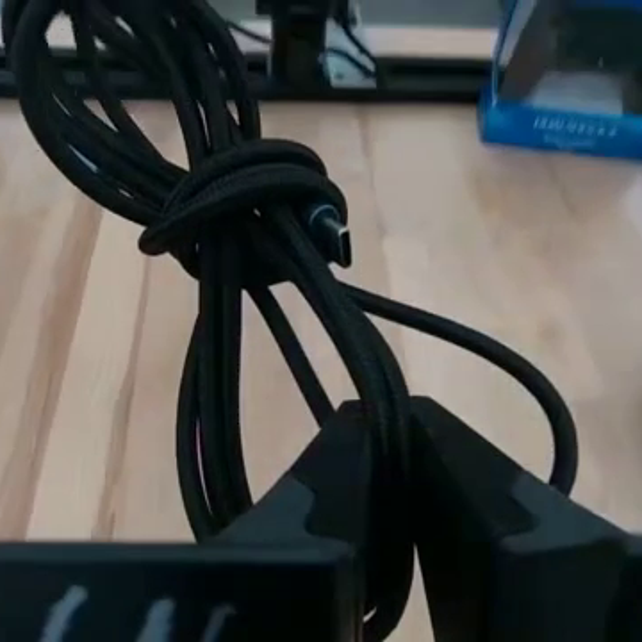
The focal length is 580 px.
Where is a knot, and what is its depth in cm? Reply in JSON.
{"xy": [261, 177], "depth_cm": 10.6}
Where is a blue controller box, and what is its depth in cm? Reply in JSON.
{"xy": [598, 59], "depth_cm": 50.9}
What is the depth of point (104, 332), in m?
0.404
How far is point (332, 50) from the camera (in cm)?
61.7
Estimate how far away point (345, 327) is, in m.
0.102
